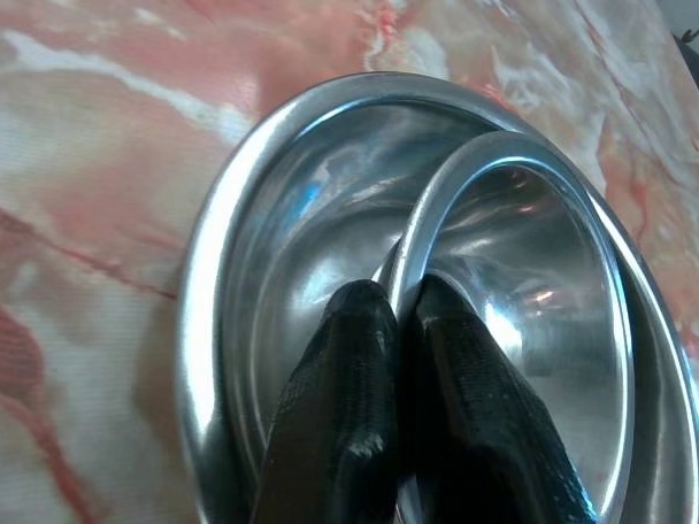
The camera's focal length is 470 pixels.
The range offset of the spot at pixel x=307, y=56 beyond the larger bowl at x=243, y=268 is 7.2 cm.
